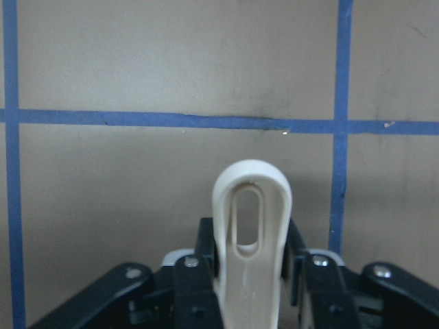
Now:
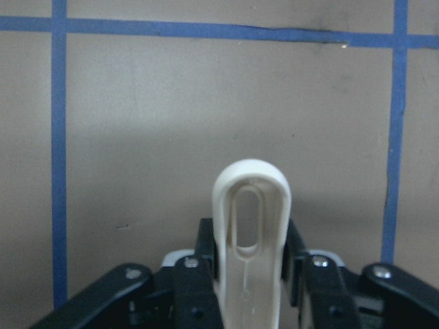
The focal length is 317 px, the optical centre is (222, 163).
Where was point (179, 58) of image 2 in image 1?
[126, 146]
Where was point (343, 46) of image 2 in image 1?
[285, 133]
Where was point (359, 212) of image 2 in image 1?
hidden
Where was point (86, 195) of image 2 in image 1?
[41, 275]
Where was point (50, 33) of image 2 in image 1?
[4, 123]
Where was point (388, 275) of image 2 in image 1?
on the gripper
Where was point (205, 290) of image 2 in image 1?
on the gripper
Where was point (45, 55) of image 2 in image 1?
[0, 145]
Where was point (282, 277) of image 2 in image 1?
on the gripper
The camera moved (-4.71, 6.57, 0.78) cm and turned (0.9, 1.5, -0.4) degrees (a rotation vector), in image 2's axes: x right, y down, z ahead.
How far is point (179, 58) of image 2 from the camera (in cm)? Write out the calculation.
In image 1: (126, 146)
Lens distortion: small
Corrected for the turn = (126, 146) rotated by (-0.9, -1.5, 0.4) degrees = (117, 150)
Parallax in y = 150 - 58 = 92 px
Pixels from centre = 150 - 163 = -13 px
Depth = (focal length * move down - pixels from centre * move ahead) / parallax = (317 * 6.57 - (-13) * 0.78) / 92 = (2082.69 - (-10.14)) / 92 = 2092.83 / 92 = 22.7 cm
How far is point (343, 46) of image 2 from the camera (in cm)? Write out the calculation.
In image 1: (285, 133)
Lens distortion: small
Corrected for the turn = (285, 133) rotated by (-0.9, -1.5, 0.4) degrees = (277, 139)
Parallax in y = 139 - 46 = 93 px
Pixels from centre = 139 - 163 = -24 px
Depth = (focal length * move down - pixels from centre * move ahead) / parallax = (317 * 6.57 - (-24) * 0.78) / 93 = (2082.69 - (-18.72)) / 93 = 2101.41 / 93 = 22.6 cm
